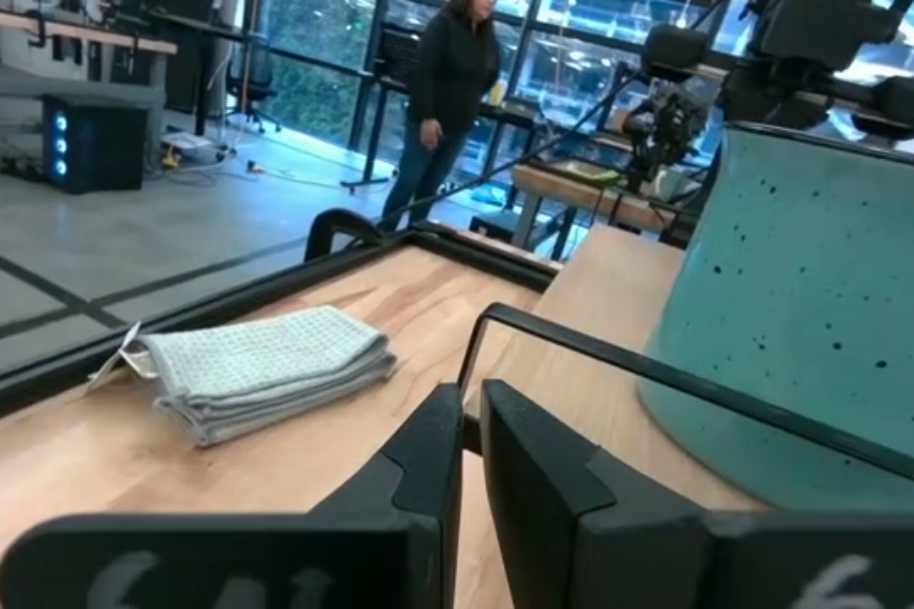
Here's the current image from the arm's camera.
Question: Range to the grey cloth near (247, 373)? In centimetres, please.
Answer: It's roughly 37.9 cm from the lens.

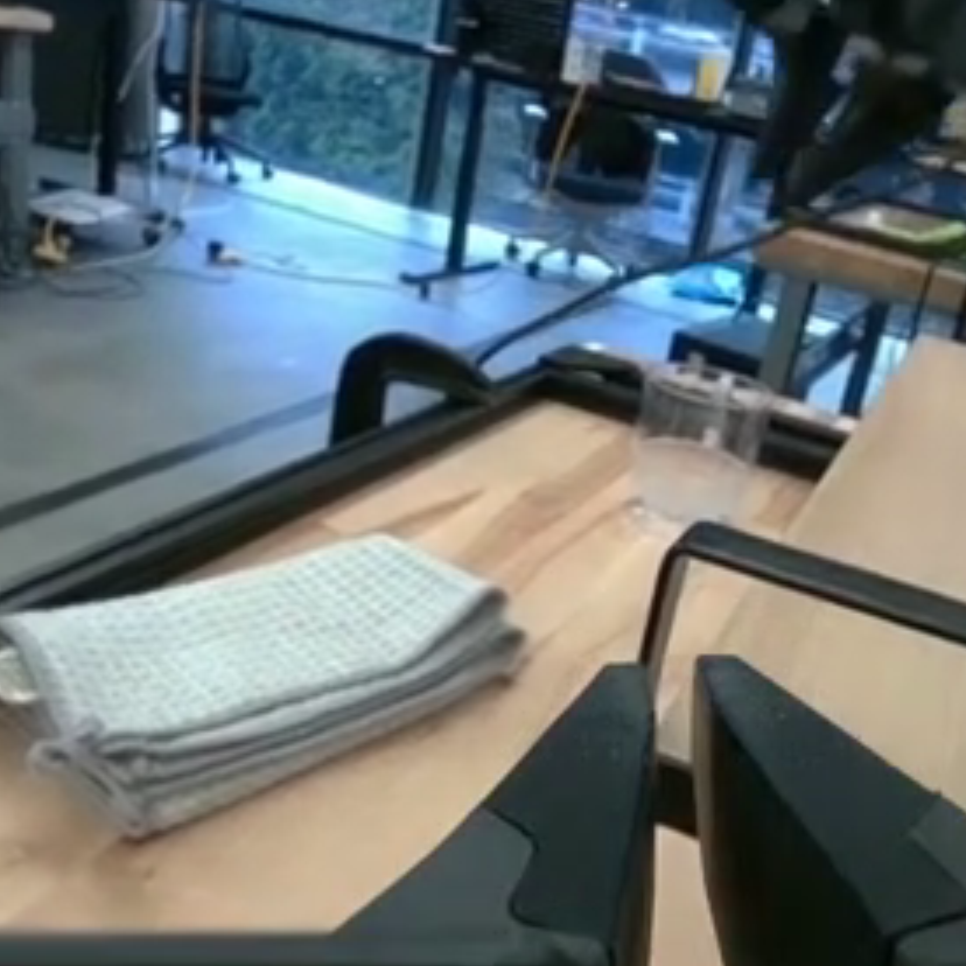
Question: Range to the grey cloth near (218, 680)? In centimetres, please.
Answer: It's roughly 38.4 cm from the lens.

